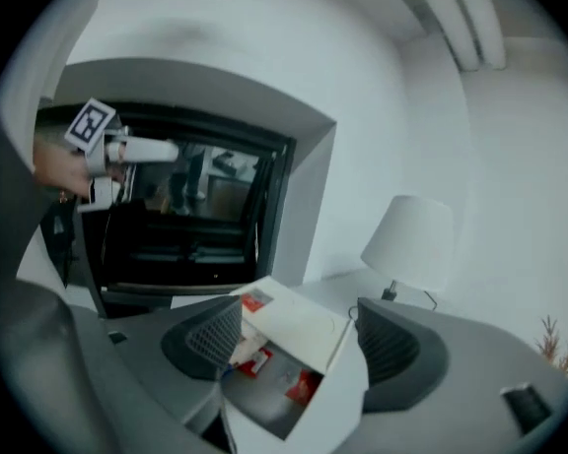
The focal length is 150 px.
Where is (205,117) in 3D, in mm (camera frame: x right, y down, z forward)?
(-321, -435, 483)

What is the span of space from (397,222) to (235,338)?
317 mm

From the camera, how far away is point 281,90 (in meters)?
0.324

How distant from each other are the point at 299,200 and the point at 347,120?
0.359 m

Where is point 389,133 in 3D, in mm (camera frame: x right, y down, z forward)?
(508, -465, 553)

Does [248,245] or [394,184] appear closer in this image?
[394,184]

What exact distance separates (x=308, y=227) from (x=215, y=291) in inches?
24.09

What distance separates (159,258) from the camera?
80.4 cm

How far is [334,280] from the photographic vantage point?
57.5 cm

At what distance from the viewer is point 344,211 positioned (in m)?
0.529

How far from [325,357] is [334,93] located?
28.17 inches

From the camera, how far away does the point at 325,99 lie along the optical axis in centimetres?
38.4

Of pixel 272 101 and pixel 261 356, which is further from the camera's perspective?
pixel 272 101

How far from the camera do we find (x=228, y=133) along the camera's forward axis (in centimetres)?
52.9

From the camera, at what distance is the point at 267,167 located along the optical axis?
73.7cm

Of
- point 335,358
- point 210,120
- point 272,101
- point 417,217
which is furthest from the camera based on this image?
point 210,120

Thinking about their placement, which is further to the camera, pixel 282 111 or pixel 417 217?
pixel 282 111

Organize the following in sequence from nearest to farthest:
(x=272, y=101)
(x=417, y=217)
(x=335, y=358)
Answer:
(x=335, y=358)
(x=417, y=217)
(x=272, y=101)

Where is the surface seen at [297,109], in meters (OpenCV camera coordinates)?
(0.037, -0.383, 0.408)

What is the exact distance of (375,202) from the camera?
0.606m

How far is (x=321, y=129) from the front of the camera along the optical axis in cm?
48.9

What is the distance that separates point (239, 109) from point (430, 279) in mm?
731

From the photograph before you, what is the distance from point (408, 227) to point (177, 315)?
1.087 feet
